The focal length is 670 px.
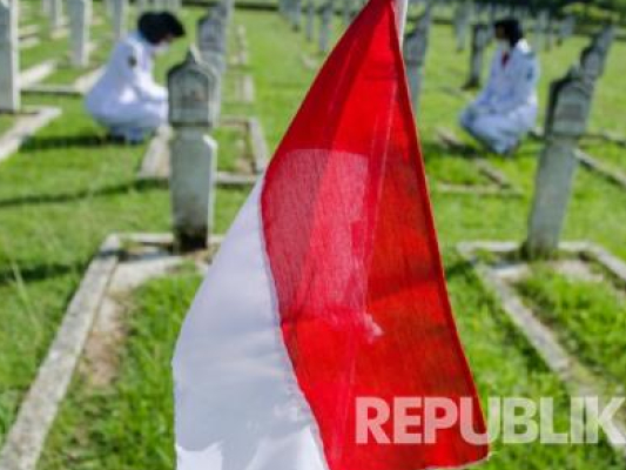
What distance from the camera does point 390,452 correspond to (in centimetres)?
153

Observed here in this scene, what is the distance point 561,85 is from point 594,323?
1.65 m

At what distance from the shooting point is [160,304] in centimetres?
389

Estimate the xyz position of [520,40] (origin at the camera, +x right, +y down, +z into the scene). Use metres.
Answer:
(2.48, -2.31, 7.95)

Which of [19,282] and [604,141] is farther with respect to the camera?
[604,141]

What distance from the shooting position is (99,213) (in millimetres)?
5343

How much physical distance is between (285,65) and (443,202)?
8.91m

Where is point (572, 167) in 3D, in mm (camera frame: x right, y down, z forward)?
(1863, -485, 4755)

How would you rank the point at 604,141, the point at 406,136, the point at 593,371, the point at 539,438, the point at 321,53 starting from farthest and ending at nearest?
the point at 321,53, the point at 604,141, the point at 593,371, the point at 539,438, the point at 406,136

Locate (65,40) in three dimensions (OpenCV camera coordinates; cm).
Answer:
(-588, -462, 1651)

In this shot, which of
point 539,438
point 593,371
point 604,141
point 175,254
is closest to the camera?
point 539,438

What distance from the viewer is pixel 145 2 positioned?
85.8 feet

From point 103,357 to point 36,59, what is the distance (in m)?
11.2

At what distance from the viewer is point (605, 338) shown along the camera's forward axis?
3780 millimetres

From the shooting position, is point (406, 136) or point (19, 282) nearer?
point (406, 136)

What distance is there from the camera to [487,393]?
321cm

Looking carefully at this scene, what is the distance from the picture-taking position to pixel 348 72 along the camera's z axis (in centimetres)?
152

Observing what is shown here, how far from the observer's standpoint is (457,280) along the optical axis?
4.50m

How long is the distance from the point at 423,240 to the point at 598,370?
8.30 ft

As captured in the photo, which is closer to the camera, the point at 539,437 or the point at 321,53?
the point at 539,437

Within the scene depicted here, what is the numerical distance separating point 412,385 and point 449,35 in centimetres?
2731

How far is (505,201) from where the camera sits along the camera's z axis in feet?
20.7

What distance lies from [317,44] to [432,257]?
18.6m
